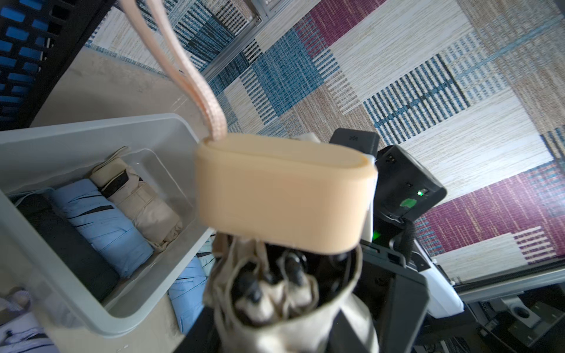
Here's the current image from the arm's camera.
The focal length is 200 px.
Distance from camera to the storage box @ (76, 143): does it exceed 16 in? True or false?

False.

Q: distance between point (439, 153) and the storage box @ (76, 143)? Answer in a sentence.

In the real scene, point (439, 153) and the storage box @ (76, 143) are separated by 30.3 in, point to point.

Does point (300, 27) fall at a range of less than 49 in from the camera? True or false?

True.

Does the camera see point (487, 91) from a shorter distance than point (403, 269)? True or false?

False.

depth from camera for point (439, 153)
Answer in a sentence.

The distance from the camera to point (439, 153) is 21.3 in.

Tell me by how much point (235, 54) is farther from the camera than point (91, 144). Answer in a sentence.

Subtracting the depth of point (91, 144) from that of point (235, 54) gives 18.1 in.

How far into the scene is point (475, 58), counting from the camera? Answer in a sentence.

Point (475, 58) is at a depth of 19.4 in.

